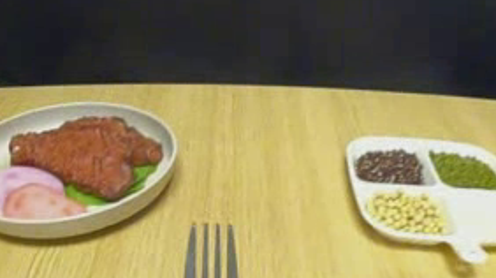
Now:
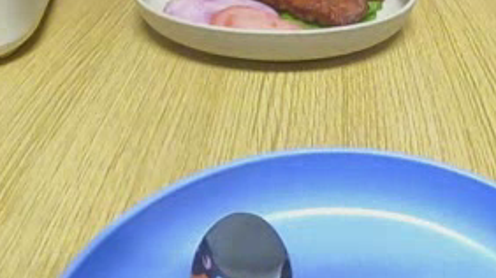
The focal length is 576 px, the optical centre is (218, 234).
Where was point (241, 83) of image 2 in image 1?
[19, 258]
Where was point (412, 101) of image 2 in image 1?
[145, 268]
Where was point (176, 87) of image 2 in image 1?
out of view
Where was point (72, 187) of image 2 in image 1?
out of view
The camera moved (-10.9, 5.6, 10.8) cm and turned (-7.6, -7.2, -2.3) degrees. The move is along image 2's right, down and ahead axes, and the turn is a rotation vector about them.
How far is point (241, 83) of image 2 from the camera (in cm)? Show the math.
In image 1: (19, 258)
Lens distortion: too large to triangulate
Depth ≈ 31.5 cm
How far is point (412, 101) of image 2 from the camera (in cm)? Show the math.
In image 1: (145, 268)
Lens distortion: too large to triangulate
Depth ≈ 29.7 cm
